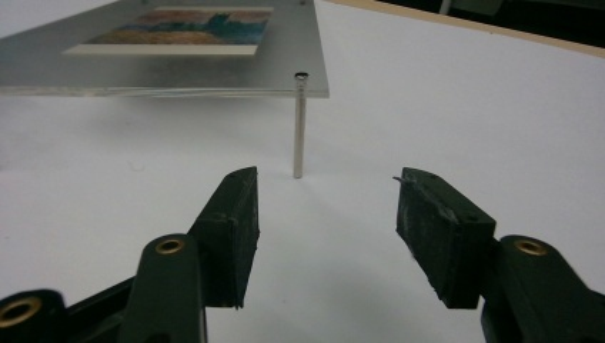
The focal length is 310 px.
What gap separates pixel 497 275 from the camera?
0.066 m

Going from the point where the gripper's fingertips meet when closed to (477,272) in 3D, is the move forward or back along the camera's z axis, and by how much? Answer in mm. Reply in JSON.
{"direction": "back", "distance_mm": 41}

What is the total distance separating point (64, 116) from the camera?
0.255m

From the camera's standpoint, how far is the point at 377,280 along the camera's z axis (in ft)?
0.535

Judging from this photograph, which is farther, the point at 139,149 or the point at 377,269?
the point at 139,149

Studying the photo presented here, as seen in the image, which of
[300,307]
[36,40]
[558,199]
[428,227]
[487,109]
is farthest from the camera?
[487,109]

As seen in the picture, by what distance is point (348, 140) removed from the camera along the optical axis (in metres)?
0.239

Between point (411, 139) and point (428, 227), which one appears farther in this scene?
point (411, 139)

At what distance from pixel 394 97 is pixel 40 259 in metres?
0.277

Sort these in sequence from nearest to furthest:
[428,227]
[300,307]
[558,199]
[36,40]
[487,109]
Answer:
[428,227] < [300,307] < [558,199] < [36,40] < [487,109]

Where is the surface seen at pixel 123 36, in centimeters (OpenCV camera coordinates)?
(-13.9, -10.5, 23.9)

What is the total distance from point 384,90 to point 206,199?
189mm

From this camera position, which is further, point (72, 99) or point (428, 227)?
point (72, 99)

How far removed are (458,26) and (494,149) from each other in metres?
0.269

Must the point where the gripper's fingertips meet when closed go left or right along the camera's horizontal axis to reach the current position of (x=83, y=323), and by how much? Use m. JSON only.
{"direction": "left", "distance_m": 0.053}

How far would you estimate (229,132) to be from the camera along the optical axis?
24.4cm

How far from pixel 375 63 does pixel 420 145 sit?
0.125 m

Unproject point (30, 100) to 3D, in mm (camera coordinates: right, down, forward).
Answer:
(-239, -62, 271)

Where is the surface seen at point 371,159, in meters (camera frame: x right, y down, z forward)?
(0.051, -0.009, 0.225)

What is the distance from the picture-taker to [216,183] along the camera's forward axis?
0.680 ft

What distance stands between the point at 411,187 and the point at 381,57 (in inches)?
10.77

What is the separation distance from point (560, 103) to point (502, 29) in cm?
19.3

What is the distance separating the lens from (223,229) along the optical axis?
71mm

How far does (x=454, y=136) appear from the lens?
0.800 feet

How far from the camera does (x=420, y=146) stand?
9.28 inches

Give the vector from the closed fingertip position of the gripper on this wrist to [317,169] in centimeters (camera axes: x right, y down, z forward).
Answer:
(0.2, -0.8, 10.5)

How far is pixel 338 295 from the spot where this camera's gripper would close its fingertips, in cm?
7.3
